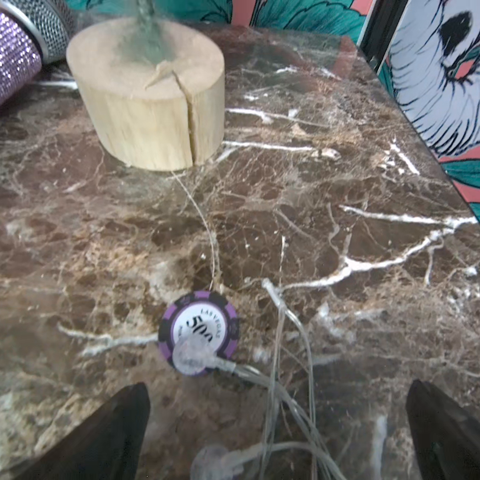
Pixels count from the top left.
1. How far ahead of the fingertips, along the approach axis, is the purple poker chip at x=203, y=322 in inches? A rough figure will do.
about 2 inches
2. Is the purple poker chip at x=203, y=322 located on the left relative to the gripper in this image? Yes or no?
yes
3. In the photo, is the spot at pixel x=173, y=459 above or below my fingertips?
below
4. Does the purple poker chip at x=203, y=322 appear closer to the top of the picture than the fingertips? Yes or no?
yes
